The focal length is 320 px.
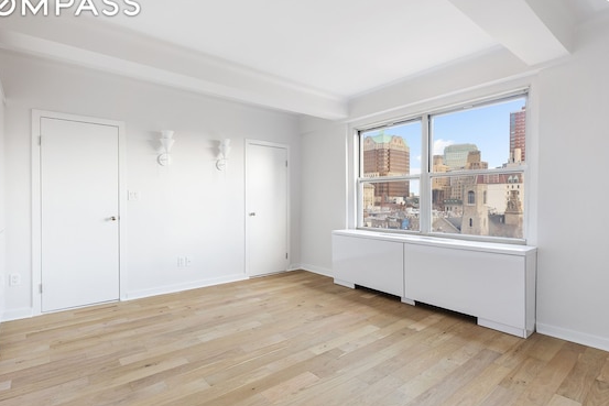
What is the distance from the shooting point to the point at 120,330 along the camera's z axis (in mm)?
2842

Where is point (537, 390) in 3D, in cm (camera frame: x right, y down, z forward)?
(147, 118, 201)

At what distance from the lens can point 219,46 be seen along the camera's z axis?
9.74 ft

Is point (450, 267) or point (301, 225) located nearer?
point (450, 267)

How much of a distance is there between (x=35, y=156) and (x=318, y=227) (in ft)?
12.1

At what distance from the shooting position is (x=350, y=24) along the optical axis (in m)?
2.62

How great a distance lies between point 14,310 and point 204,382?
2429 mm

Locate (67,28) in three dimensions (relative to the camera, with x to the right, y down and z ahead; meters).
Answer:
(-1.85, -1.37, 2.42)

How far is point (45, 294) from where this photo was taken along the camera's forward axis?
3.20 metres

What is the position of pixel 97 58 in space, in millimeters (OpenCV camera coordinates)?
(-1750, -1217, 2624)

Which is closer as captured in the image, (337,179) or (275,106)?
(275,106)

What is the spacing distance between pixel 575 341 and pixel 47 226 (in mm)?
5039

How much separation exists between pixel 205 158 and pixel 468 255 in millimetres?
3413

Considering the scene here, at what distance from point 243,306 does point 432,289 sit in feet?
6.76

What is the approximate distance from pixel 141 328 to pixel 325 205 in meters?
3.05

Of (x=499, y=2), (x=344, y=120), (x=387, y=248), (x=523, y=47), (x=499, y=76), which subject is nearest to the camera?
(x=499, y=2)

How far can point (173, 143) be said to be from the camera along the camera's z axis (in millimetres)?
4018

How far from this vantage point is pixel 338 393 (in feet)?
6.46

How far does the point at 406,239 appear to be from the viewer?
3.62 meters

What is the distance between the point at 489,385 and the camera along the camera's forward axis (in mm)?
2063

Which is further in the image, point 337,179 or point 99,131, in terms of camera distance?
point 337,179

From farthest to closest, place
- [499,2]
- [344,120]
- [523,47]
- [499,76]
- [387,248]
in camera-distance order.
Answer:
[344,120], [387,248], [499,76], [523,47], [499,2]

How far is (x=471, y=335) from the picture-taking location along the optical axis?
2.83 m
